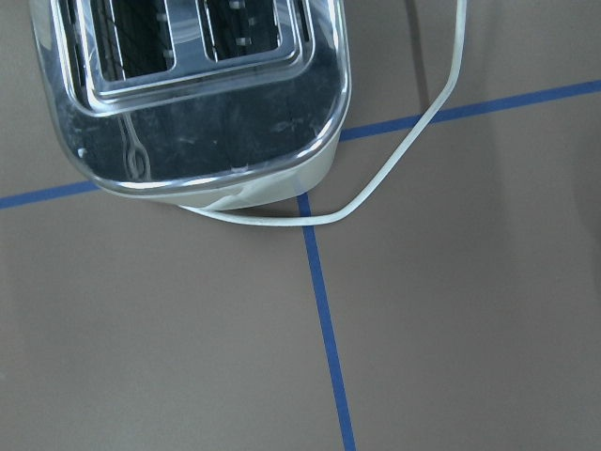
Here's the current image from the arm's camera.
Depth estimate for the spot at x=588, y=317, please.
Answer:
Around 38.3 centimeters.
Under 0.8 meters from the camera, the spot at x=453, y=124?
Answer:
Yep.
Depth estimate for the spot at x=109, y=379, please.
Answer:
Around 39.9 centimeters.
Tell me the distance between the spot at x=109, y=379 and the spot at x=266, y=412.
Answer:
Around 14.7 centimeters.
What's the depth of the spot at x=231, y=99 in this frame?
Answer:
Around 21.1 centimeters.
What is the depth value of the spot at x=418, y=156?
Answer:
Around 39.0 centimeters.
